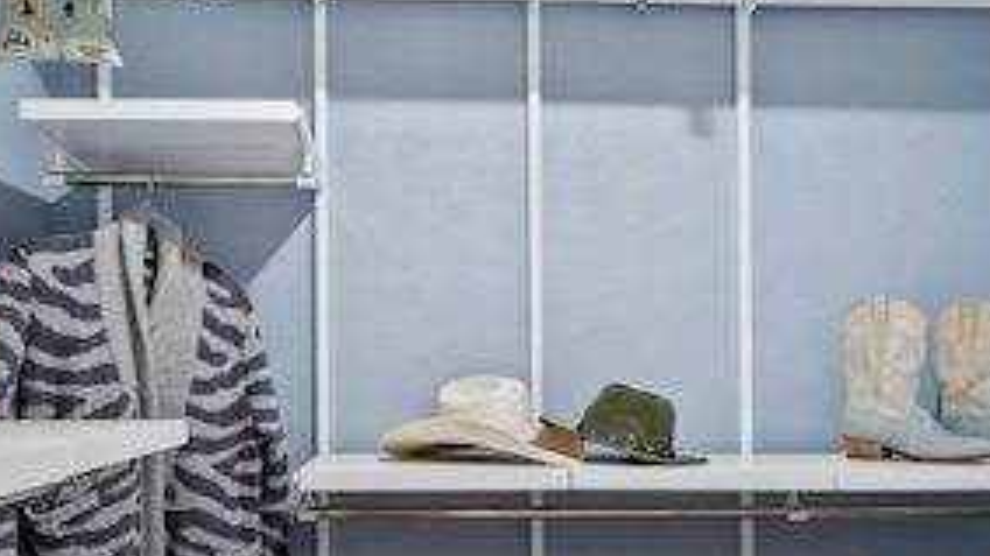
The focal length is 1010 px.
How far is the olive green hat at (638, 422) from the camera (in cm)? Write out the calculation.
Edges: (578, 419), (702, 458)
True size ~ 23.8 cm
Apparent size = sqrt((702 - 578)**2 + (458 - 419)**2) = 130 px
Depth = focal length * true size / apparent size = 1010 * 23.8 / 130 = 184.9 cm
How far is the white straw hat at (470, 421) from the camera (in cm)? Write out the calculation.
Edges: (383, 437), (583, 450)
True size ~ 36.0 cm
Apparent size = sqrt((583 - 383)**2 + (450 - 437)**2) = 200 px
Depth = focal length * true size / apparent size = 1010 * 36.0 / 200 = 181.8 cm
